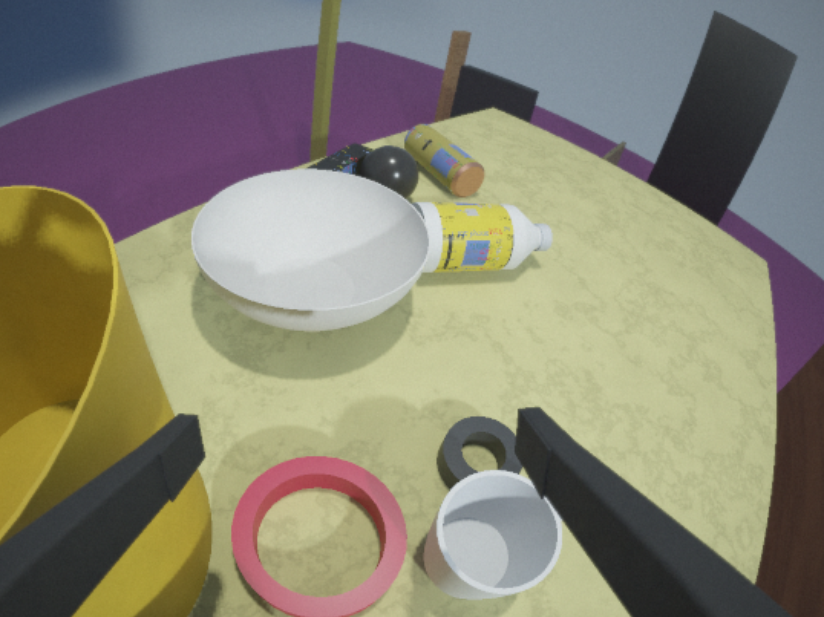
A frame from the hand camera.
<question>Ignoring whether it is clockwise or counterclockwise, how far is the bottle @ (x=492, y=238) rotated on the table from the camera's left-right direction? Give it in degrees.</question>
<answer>About 16°</answer>
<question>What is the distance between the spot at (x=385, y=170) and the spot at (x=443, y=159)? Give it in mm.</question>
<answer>About 114 millimeters</answer>
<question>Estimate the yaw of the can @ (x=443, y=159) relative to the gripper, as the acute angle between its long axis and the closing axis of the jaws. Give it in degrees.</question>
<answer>About 64°</answer>
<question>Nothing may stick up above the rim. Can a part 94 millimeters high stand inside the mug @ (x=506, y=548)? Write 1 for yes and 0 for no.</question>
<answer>0</answer>
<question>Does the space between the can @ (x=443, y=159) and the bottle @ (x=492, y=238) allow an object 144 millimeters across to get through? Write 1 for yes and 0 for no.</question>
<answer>0</answer>
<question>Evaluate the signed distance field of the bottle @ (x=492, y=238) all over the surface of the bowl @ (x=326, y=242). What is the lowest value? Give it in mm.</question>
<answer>About 7 millimeters</answer>
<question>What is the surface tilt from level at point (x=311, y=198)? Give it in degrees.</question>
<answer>About 58°</answer>
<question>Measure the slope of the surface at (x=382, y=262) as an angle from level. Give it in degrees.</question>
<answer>About 40°</answer>
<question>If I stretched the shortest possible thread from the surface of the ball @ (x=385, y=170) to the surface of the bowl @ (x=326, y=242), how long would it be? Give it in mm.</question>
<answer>About 60 millimeters</answer>
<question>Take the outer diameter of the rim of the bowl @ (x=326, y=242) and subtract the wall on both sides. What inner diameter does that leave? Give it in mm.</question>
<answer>About 192 millimeters</answer>
